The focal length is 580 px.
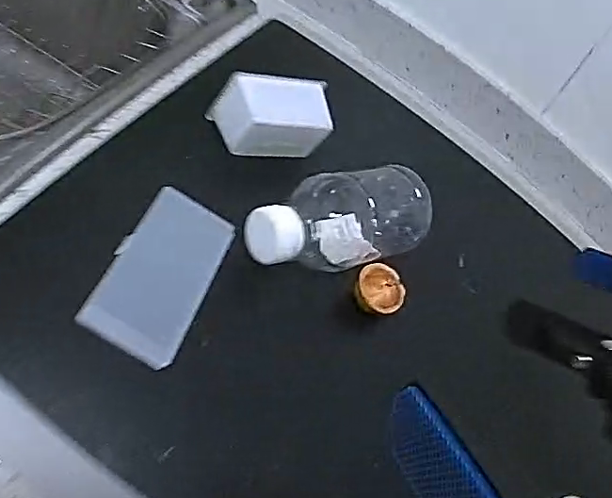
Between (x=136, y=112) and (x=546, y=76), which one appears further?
(x=546, y=76)

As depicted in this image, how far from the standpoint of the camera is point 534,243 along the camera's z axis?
1.748 feet

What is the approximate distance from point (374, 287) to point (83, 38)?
381mm

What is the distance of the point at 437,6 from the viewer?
547 millimetres

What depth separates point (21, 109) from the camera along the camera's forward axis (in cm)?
52.3

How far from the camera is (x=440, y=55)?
1.857 feet

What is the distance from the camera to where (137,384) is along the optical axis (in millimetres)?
262

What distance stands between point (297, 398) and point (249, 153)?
0.17 metres

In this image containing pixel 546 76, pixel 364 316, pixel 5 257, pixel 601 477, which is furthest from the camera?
pixel 546 76

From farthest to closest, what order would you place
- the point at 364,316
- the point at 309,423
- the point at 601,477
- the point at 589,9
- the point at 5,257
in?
1. the point at 589,9
2. the point at 601,477
3. the point at 364,316
4. the point at 309,423
5. the point at 5,257

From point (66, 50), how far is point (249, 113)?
0.954 feet

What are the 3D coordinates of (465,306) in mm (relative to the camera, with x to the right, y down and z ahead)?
(121, 42, 422)

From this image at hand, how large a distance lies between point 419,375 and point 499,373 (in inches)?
3.22

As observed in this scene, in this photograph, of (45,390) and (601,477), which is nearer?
(45,390)

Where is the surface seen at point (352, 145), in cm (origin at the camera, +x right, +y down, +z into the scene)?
(4.0, -8.3, 47.1)

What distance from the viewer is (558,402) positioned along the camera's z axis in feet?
1.37

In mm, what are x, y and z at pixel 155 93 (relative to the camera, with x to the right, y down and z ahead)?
(-106, -112, 397)

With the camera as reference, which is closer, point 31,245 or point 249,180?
point 31,245

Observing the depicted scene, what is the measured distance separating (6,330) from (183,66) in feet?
0.88

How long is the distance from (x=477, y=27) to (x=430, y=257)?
264mm

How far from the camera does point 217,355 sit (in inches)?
11.60

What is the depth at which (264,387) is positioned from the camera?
297 millimetres

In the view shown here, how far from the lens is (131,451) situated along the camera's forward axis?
241 mm
